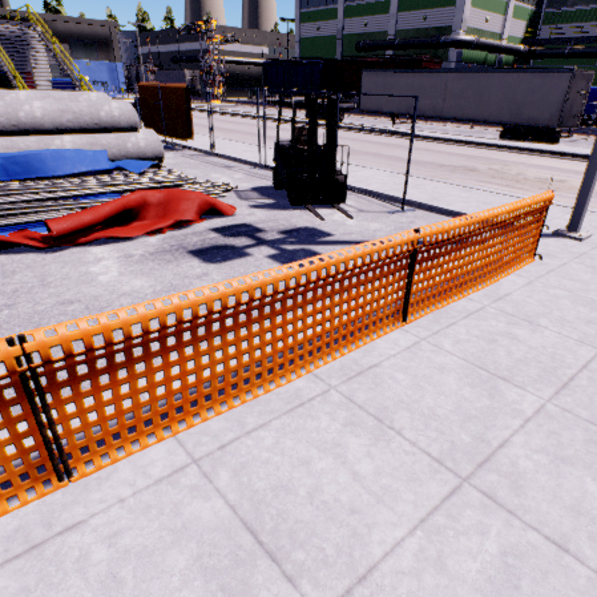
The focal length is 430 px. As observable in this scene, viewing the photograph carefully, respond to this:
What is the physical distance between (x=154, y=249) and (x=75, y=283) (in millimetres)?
1517

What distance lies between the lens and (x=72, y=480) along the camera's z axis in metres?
2.65

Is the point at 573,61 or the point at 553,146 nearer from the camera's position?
the point at 553,146

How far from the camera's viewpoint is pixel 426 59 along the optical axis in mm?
39383

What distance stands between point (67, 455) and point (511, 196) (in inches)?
427

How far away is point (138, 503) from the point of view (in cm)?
251

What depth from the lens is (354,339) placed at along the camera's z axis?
4.05m

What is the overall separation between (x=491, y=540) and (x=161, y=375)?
273 cm

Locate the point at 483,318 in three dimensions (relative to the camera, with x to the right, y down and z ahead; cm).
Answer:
(207, 23, 465)

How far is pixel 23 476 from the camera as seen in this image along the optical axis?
2701 millimetres

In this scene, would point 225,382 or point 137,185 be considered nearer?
point 225,382

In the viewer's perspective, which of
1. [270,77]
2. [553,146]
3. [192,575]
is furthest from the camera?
[270,77]

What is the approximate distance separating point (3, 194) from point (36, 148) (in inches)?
159

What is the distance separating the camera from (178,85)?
54.7 ft

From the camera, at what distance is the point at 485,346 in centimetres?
412

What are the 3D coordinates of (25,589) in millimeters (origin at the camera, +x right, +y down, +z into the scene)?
(-1326, 1427, 2076)

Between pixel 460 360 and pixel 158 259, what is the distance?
182 inches

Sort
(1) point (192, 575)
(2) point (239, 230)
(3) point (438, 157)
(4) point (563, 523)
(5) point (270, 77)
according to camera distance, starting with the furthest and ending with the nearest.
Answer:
(5) point (270, 77)
(3) point (438, 157)
(2) point (239, 230)
(4) point (563, 523)
(1) point (192, 575)

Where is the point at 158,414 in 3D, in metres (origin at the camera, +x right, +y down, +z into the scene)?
(-0.95, 0.80, 2.94)

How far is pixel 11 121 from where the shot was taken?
38.2ft

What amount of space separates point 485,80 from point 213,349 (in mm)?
28265

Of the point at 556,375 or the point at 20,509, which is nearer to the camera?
the point at 20,509

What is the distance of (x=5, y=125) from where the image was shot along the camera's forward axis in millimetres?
11576
